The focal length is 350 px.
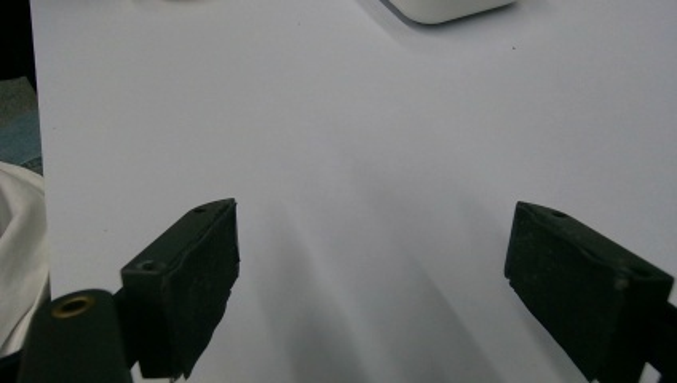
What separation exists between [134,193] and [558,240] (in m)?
0.17

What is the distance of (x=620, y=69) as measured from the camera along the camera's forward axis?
0.647 ft

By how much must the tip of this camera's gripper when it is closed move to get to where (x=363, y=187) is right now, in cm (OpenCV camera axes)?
(0.3, -0.8, 4.4)

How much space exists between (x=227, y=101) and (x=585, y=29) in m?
0.23

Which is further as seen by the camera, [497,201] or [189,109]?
[189,109]

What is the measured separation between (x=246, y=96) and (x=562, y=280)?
0.17 meters

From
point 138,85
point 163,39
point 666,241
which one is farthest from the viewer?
point 163,39

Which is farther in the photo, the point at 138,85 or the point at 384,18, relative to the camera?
the point at 384,18

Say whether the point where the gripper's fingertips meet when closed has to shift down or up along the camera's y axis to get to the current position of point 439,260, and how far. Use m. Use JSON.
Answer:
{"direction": "down", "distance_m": 0.021}

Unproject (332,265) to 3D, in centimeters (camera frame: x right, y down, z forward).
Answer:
(-0.2, 2.9, 13.6)

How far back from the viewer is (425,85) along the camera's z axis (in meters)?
0.20

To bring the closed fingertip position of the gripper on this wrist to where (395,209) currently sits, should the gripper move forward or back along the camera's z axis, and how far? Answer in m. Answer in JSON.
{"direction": "forward", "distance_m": 0.037}

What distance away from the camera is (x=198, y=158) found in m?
0.17

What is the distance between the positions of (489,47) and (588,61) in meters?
0.06

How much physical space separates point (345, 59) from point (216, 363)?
0.17 metres

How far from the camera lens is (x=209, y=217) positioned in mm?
80

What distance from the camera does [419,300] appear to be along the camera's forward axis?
0.417 feet

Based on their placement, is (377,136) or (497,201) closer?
(497,201)

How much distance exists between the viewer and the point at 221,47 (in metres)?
0.22

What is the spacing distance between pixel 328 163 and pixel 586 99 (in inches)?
5.63

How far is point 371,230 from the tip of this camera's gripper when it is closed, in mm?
34

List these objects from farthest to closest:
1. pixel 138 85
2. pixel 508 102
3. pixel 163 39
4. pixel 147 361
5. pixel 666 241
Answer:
pixel 163 39
pixel 138 85
pixel 508 102
pixel 666 241
pixel 147 361

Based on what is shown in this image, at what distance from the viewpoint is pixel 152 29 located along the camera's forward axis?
23.8 centimetres

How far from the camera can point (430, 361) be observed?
115 mm

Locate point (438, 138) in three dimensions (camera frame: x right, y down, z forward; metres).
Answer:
(0.050, -0.026, 0.172)

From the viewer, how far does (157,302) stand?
0.06 m

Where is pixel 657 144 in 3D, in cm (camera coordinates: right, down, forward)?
(15.3, -2.2, 16.5)
